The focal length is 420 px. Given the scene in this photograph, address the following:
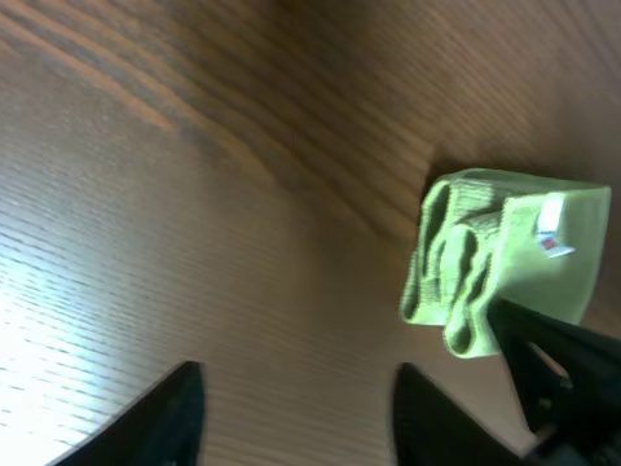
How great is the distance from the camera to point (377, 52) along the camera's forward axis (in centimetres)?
25.3

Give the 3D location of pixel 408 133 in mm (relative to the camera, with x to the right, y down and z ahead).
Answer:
(62, -64, 273)

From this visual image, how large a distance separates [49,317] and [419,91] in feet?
0.82

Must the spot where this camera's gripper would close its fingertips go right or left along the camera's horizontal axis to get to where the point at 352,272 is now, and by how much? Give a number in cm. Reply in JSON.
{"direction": "right", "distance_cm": 3.2}

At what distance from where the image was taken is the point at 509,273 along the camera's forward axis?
27.7 cm

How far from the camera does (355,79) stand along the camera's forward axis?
25.1 cm

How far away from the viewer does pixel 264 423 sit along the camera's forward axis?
0.27 metres

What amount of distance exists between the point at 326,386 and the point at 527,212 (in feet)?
0.56

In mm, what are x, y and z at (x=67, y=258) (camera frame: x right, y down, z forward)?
(-123, 13, 207)

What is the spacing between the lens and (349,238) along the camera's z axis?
0.27 m

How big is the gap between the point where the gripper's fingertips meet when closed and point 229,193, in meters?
0.15

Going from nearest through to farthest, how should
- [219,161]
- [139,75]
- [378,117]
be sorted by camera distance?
[139,75] → [219,161] → [378,117]

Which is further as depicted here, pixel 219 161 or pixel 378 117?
pixel 378 117

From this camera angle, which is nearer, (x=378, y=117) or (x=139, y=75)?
(x=139, y=75)

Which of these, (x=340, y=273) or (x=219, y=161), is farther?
(x=340, y=273)

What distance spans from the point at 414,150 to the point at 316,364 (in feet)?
0.51

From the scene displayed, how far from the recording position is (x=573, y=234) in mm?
298

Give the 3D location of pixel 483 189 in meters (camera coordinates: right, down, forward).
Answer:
(0.106, -0.027, 0.264)

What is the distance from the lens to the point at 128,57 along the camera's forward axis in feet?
0.66

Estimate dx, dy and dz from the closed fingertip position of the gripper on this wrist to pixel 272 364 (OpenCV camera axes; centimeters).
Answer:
(-2.0, 4.9, 17.0)

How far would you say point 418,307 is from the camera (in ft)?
0.94

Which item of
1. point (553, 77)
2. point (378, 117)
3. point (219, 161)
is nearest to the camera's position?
point (219, 161)

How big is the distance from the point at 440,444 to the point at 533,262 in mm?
255

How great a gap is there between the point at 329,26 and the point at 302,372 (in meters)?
0.21

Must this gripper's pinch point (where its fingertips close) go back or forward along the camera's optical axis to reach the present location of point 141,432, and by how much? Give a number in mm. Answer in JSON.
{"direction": "back", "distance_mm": 34}

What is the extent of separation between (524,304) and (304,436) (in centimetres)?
17.6

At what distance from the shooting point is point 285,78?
23.4cm
